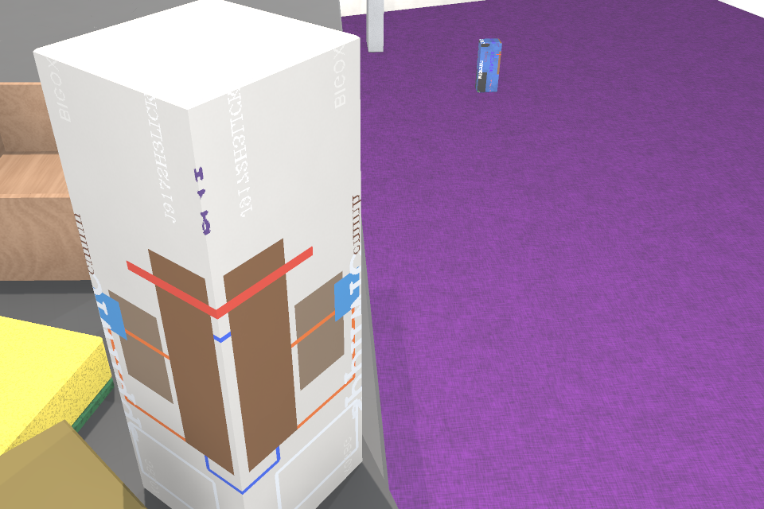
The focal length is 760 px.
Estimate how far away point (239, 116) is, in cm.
20.5
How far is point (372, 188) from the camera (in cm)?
240.5
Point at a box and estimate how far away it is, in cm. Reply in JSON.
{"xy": [222, 243], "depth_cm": 21.7}
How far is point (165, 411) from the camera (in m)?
0.281
